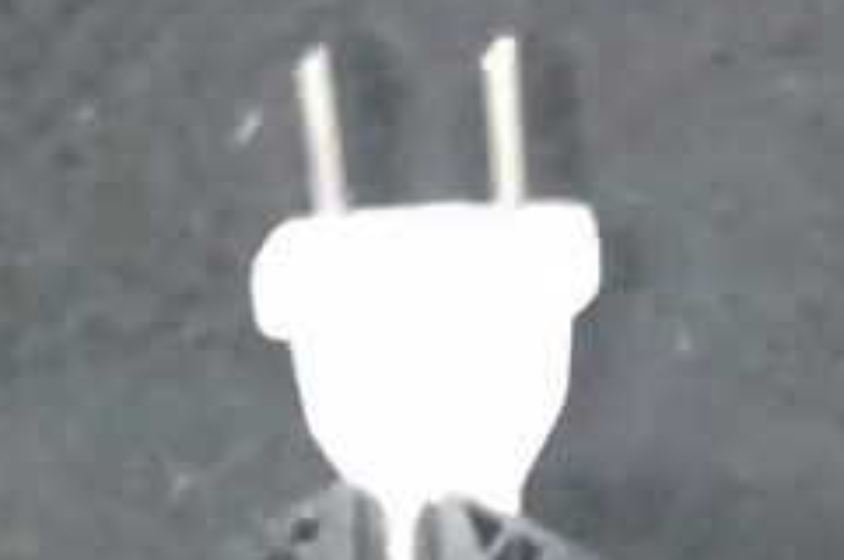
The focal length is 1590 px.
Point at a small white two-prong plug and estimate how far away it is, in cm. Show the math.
Pixel: (432, 323)
Endpoints: (299, 394), (597, 270)
Size in pixels = √((597 - 299)² + (394 - 270)²) = 323 px
Actual size ≈ 2.4 cm
Depth = focal length × actual size / size in pixels = 1590 × 2.4 / 323 = 11.8 cm
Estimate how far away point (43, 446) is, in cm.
12.4
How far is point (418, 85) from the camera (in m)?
0.12
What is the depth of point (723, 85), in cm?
12.2
